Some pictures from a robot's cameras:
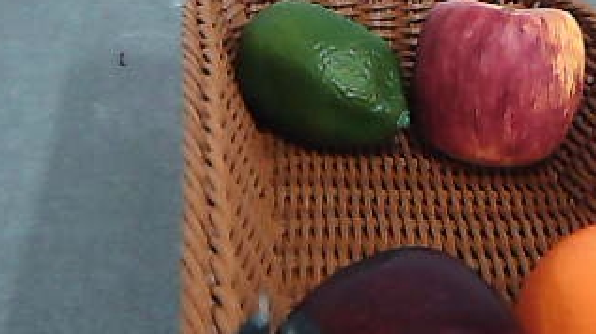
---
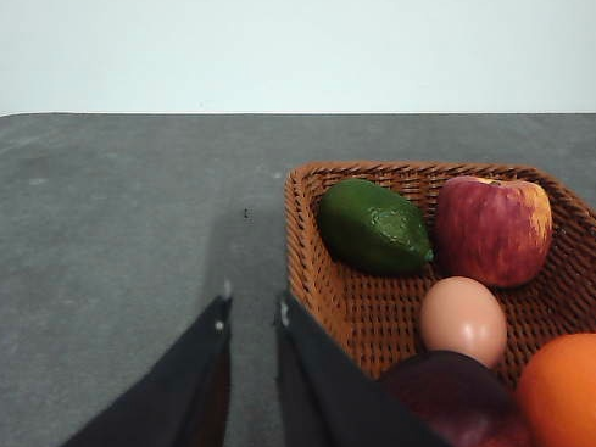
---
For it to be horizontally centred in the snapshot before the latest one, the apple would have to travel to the left.
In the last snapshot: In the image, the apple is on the right.
